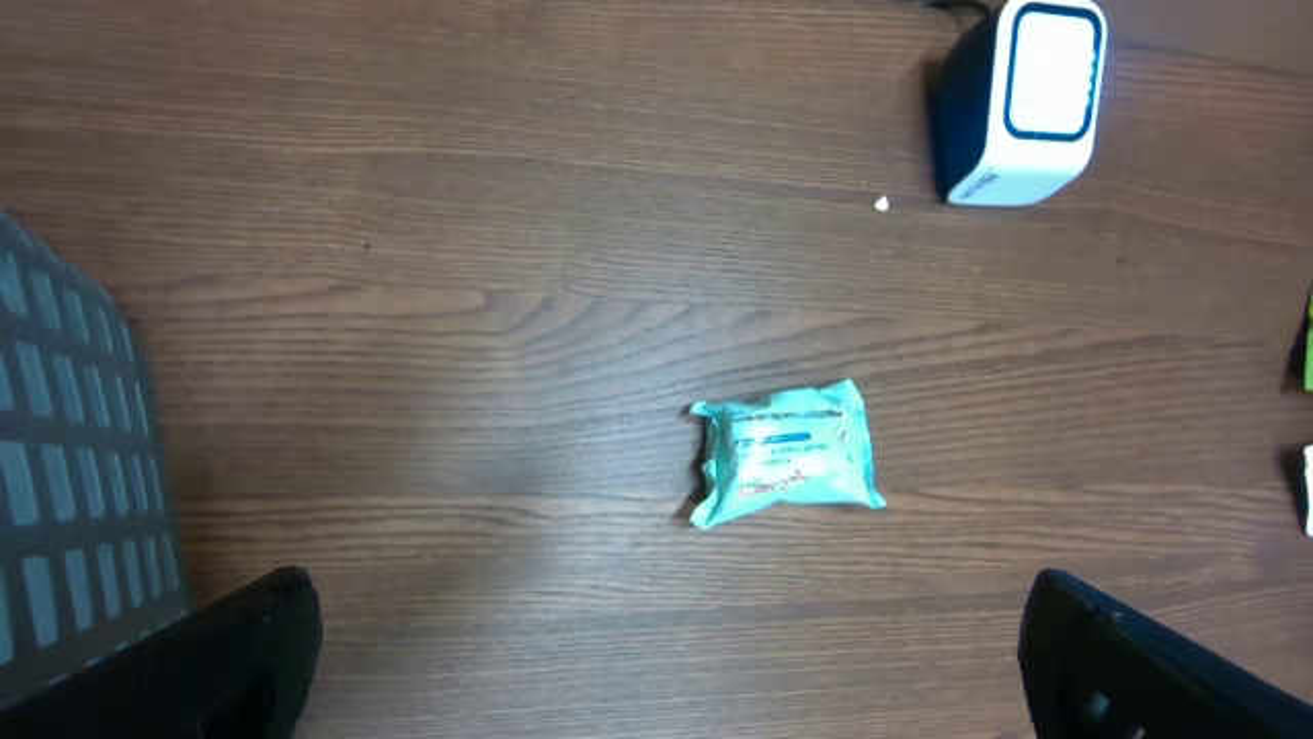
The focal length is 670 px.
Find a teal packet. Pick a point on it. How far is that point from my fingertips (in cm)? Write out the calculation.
Where the fingertips would meet: at (653, 607), depth ≈ 9.5 cm
Teal packet: at (790, 454), depth ≈ 39.2 cm
Ahead = object depth − fingertip depth = 39.2 − 9.5 = 29.7 cm
Right of the fingertips ≈ 7.8 cm
Down from the fingertips ≈ 1.5 cm
Total distance = √(ahead² + right² + down²) = √(29.7² + 7.8² + 1.5²) = 30.7 cm
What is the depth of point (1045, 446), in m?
0.488
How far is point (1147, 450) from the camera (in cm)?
51.0
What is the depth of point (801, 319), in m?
0.456
